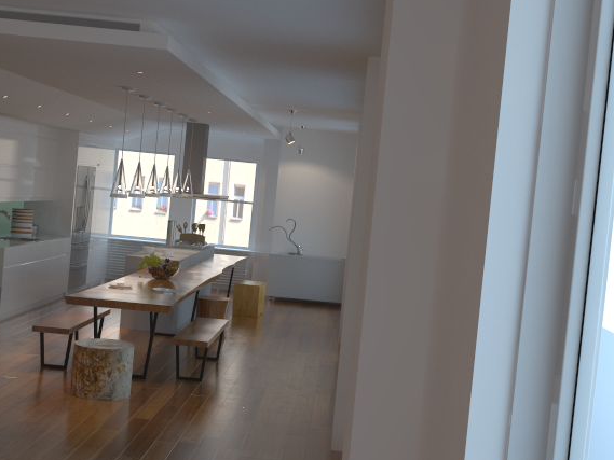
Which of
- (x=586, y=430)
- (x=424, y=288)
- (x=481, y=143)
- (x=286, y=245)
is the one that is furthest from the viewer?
(x=286, y=245)

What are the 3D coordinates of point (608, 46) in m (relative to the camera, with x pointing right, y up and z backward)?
(0.35, 0.22, -1.11)

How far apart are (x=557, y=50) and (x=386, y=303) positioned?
0.75 m

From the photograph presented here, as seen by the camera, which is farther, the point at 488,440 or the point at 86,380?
the point at 86,380

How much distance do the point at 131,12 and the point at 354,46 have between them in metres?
1.40

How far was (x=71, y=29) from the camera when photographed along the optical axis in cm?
579

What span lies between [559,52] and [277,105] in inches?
394

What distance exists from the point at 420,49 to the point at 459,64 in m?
0.10

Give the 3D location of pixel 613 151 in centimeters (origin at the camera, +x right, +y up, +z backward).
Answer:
(34, 9, -106)

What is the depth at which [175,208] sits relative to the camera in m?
15.8

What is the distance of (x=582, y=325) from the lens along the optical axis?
1122 mm

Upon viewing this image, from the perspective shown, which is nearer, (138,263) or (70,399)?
(70,399)

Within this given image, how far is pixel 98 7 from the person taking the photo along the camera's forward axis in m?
5.59

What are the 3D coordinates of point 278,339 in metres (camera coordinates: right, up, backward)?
(-0.32, -1.28, -11.13)

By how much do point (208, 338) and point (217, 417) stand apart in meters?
1.30

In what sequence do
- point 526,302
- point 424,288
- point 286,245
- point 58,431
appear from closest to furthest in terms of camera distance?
point 526,302
point 424,288
point 58,431
point 286,245

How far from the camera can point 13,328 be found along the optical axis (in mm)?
10365

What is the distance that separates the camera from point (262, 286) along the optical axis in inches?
517

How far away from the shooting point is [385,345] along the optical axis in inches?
70.7

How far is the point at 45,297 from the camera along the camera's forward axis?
12.4 metres

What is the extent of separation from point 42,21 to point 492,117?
5.22m

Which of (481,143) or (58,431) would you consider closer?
(481,143)

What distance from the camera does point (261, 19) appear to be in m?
5.45
